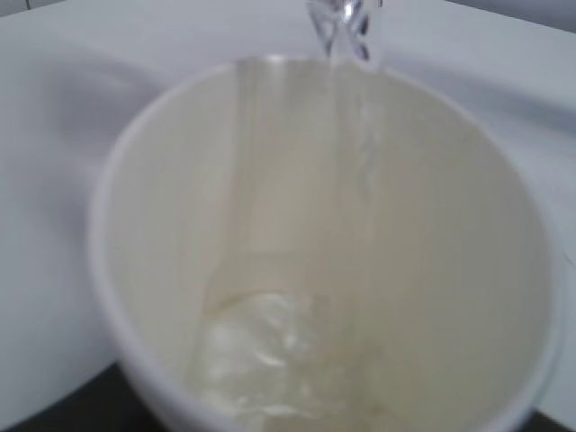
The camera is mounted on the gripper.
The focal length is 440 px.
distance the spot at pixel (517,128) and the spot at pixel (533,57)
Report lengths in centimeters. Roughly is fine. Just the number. 18
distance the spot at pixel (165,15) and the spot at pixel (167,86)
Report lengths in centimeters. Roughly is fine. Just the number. 16
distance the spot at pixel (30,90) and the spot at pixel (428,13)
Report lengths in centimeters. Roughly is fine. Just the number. 45
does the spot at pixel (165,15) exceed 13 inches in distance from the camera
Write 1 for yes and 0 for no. 1
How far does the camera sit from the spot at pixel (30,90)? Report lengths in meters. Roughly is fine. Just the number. 0.30
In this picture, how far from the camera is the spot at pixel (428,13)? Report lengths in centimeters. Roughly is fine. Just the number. 54
